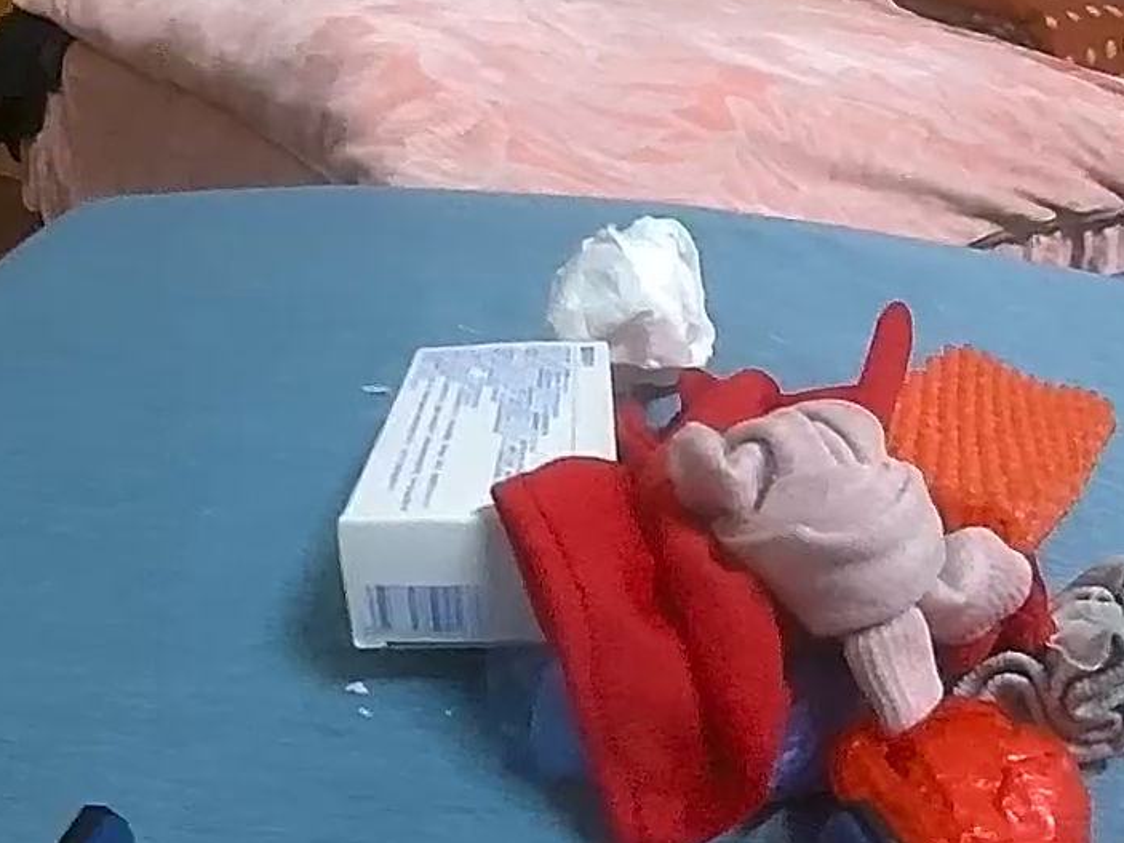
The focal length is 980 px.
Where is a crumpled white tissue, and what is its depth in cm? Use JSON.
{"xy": [633, 280], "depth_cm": 27.3}
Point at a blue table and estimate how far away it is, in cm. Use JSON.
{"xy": [31, 608], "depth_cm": 23.5}
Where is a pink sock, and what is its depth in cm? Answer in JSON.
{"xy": [830, 528], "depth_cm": 16.3}
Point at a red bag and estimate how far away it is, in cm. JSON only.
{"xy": [958, 832], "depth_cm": 14.4}
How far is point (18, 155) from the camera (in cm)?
165.1
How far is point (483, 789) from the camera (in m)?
0.197
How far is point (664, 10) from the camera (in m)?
0.934
